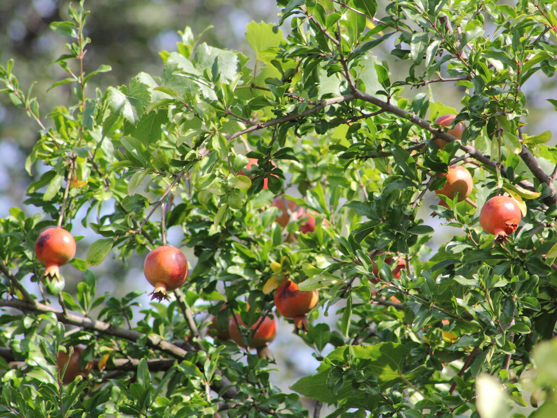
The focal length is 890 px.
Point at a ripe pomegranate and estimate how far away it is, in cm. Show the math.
Position in the image: (165, 270)
Edge pixels: (158, 300), (170, 246)
Apparent span = sqrt((170 - 158)**2 + (300 - 246)**2) = 55 px
Actual span ~ 9.3 cm
Depth = focal length * actual span / apparent span = 890 * 9.3 / 55 = 150.5 cm
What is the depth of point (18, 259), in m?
1.80
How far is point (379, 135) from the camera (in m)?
1.55
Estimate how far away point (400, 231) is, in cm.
141.7
